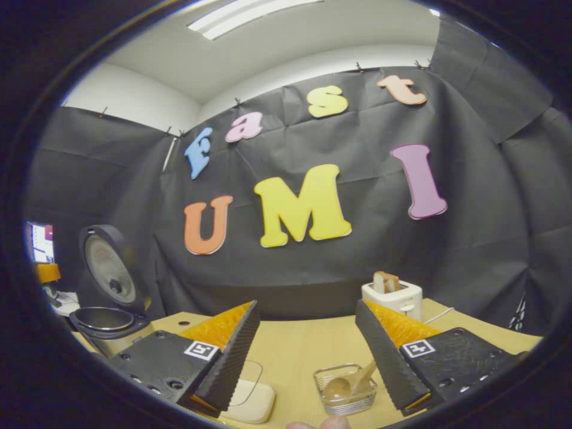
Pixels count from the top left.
(1) Is the surface at [361, 229] or is the white toaster near [392, 296] the farther one from the camera? Use a full sentence.
Solution: In this photo, of the surface at [361, 229] and the white toaster near [392, 296], the more distant one is the surface at [361, 229].
(2) From where this photo was taken, how far away is the surface at [232, 258], in mm? Use a full sentence.
Solution: The distance between the camera and the surface at [232, 258] comes out to 824 millimetres.
(3) The white toaster near [392, 296] to the surface at [361, 229], how far, in mm? Reply in plain English.
Solution: Straight-line distance, the white toaster near [392, 296] to the surface at [361, 229]: 302 millimetres.
(4) Tell me the depth offset from the surface at [241, 273] to the surface at [177, 138]. Use mm. Use a full sentence.
Solution: How much farther the surface at [177, 138] is than the surface at [241, 273] from the camera: 638 millimetres.
(5) From where this photo was taken, how far away is the surface at [176, 108], in mm? Use a full sentence.
Solution: From the viewpoint of this photo, the surface at [176, 108] is 1793 millimetres away.
(6) Tell me how far it is between the surface at [472, 210] and the surface at [232, 258]. Use mm. Use a full sentence.
Solution: Between the surface at [472, 210] and the surface at [232, 258], the distance is 998 millimetres.
(7) What depth would a depth sensor at the camera report for the surface at [457, 230], in mm? Tell me briefly.
Solution: The depth at the surface at [457, 230] is 487 millimetres.
